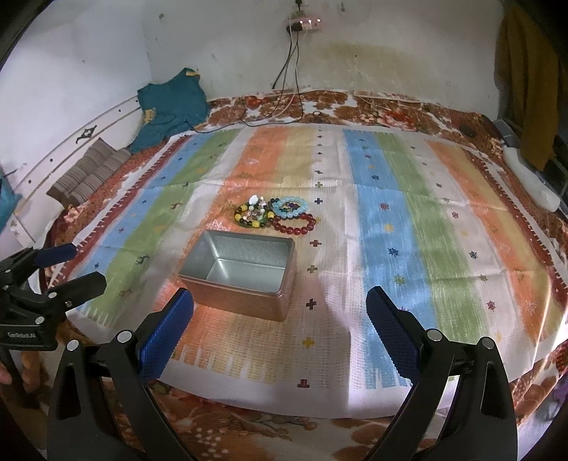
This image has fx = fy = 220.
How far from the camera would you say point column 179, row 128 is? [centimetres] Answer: 85.8 cm
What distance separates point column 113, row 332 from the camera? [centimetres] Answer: 24.4 cm
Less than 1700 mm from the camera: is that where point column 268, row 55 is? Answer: yep
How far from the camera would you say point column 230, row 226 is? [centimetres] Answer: 42.2 cm
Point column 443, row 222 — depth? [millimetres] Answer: 377 mm
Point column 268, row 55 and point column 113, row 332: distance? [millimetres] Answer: 1246 mm
